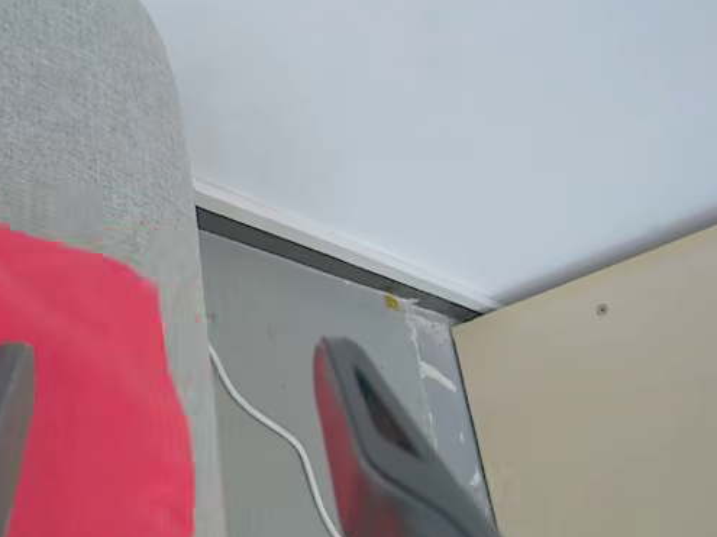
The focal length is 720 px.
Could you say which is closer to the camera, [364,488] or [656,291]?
[364,488]

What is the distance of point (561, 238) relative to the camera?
84.2 centimetres

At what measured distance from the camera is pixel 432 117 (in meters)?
0.636

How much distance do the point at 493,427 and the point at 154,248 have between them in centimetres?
75.8

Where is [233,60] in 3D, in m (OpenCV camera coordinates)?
(-0.096, -0.161, 0.559)

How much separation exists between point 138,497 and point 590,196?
2.162ft

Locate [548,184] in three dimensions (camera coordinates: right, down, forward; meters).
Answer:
(0.178, -0.079, 0.757)

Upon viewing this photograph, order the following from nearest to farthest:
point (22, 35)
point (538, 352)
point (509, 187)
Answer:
point (22, 35)
point (509, 187)
point (538, 352)

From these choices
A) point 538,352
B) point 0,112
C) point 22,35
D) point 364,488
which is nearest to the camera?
point 364,488

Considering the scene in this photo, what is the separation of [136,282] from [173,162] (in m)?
0.093

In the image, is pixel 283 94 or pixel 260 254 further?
pixel 260 254

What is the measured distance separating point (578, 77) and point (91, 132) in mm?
450

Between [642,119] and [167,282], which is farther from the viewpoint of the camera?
[642,119]

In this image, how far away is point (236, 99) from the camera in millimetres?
593

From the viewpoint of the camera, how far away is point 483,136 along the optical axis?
26.50 inches

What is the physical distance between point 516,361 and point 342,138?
44.8 cm

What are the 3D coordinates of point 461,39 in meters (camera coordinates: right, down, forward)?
(0.071, -0.168, 0.572)

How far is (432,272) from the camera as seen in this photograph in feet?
2.862

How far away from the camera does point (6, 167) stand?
23.2cm

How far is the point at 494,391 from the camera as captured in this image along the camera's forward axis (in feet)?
3.187

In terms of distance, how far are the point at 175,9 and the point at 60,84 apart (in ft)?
0.855

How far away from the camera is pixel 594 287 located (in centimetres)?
91.8

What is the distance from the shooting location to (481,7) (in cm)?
55.0
